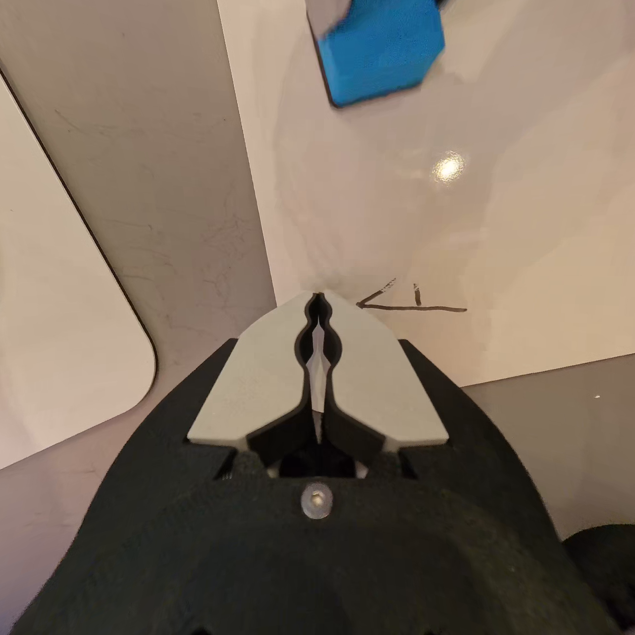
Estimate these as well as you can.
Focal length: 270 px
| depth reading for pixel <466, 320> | 6 in |
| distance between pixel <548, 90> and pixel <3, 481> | 14 in |
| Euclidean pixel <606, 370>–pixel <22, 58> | 14 in |
